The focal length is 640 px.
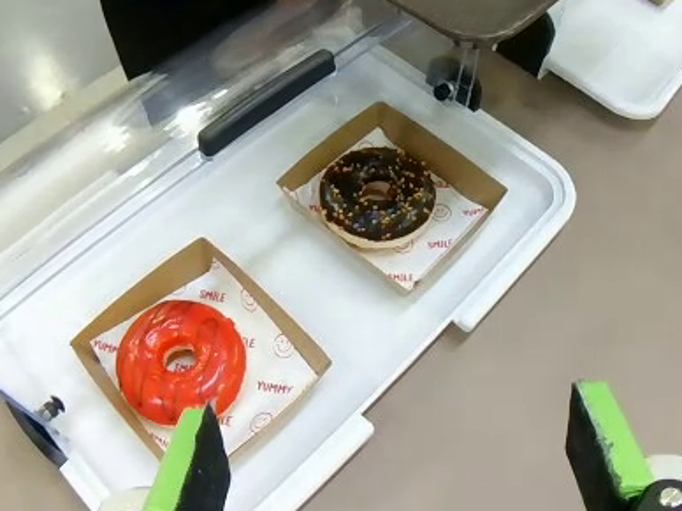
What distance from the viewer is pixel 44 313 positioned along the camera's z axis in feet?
1.539

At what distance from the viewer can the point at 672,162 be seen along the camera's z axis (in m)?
0.567

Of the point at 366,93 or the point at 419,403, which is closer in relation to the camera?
the point at 419,403

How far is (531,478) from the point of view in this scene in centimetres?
42.3

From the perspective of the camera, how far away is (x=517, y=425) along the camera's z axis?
0.442 m

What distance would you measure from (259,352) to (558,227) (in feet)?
0.840

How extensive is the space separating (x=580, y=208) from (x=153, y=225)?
0.369m

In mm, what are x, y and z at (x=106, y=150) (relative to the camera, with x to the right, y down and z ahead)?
(-139, -61, 356)

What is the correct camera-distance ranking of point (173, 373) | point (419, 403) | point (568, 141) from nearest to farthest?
point (173, 373) < point (419, 403) < point (568, 141)

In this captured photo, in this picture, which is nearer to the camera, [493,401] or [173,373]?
[173,373]

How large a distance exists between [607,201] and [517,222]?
99mm

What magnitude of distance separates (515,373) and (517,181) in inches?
6.74

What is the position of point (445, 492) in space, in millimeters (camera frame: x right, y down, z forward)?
(71, 165, 418)

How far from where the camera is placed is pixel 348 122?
535 millimetres

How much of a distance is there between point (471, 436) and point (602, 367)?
4.72 inches

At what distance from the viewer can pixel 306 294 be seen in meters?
0.486

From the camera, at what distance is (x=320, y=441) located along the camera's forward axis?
42.8cm

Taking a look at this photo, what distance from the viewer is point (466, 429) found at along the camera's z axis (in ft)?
1.450

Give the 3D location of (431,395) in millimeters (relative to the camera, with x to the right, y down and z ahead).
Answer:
(65, 103, 453)

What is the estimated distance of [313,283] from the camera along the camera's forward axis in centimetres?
49.0

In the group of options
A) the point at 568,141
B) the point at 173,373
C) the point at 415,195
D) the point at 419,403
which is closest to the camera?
the point at 173,373

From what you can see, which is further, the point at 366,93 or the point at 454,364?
the point at 366,93

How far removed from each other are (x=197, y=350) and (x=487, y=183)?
0.880 feet
